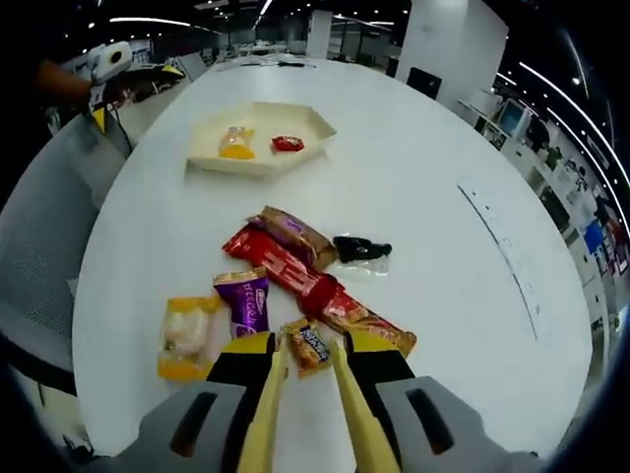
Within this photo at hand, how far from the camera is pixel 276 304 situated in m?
0.15

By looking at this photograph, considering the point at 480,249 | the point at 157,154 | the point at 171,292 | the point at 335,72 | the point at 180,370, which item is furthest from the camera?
the point at 335,72

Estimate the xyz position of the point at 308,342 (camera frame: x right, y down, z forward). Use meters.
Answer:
(-0.002, 0.068, 0.130)

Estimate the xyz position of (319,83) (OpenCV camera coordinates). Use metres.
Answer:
(0.028, -0.543, 0.562)

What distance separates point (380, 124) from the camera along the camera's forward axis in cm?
37.8

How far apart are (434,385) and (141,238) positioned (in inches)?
10.42

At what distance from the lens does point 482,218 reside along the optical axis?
0.25 m

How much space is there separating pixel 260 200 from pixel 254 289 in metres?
0.11

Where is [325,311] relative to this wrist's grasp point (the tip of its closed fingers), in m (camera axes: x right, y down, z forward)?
(-0.001, -0.006, 0.013)

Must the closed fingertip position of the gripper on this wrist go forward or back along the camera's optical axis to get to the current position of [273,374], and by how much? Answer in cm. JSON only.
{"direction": "back", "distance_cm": 6.3}

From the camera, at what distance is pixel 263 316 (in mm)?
133

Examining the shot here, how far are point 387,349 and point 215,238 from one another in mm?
168

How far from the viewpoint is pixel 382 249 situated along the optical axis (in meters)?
0.18

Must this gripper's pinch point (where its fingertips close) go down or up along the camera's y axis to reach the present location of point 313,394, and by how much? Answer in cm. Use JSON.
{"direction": "down", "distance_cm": 5.1}

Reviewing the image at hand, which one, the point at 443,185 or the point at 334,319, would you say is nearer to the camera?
the point at 334,319

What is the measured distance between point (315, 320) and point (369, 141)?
0.31 m

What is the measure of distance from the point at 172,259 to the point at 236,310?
9.0 cm

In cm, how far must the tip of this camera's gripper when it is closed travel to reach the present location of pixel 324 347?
1.7

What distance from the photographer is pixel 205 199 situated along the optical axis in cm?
20.8

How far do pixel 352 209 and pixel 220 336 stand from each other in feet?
0.58

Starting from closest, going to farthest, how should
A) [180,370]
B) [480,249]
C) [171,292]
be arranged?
[180,370] → [171,292] → [480,249]

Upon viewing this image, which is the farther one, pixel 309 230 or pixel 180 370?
pixel 309 230

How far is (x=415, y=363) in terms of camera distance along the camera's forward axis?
132mm

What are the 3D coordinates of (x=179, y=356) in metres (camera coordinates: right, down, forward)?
(-0.086, 0.075, 0.101)

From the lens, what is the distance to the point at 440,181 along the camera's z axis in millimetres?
280

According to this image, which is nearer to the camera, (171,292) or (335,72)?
(171,292)

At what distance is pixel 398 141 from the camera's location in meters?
0.34
